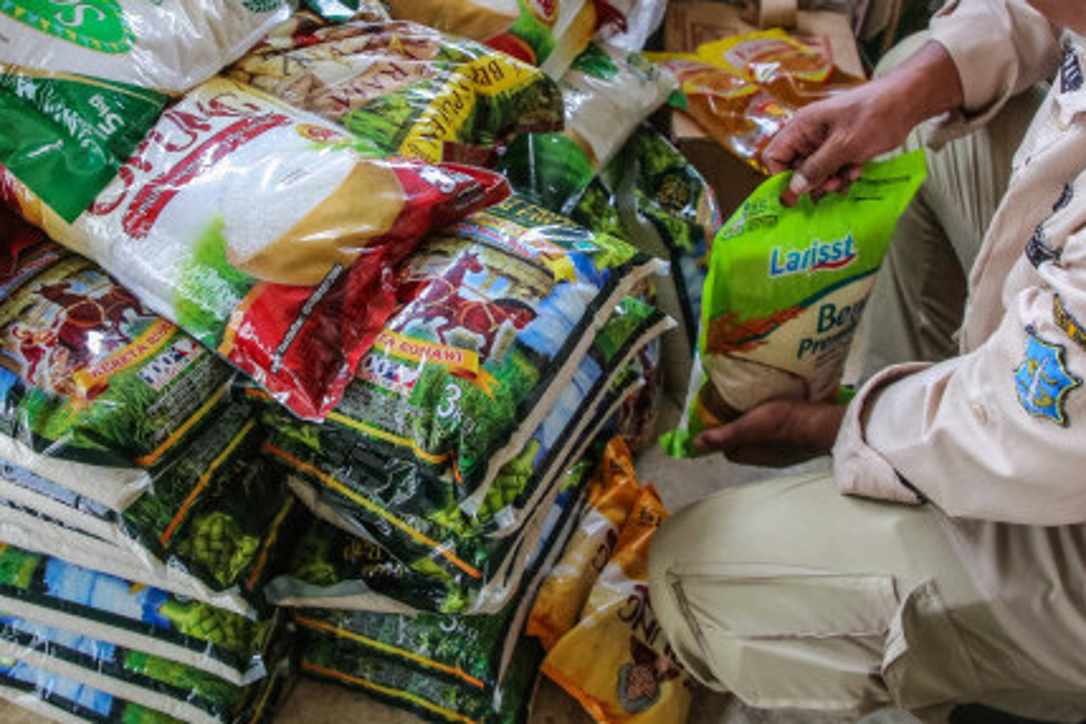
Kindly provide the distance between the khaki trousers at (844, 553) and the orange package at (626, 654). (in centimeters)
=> Around 21.1 cm.
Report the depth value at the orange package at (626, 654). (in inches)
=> About 43.3 in from the camera.
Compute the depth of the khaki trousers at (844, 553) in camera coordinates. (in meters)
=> That's 1.003 m.
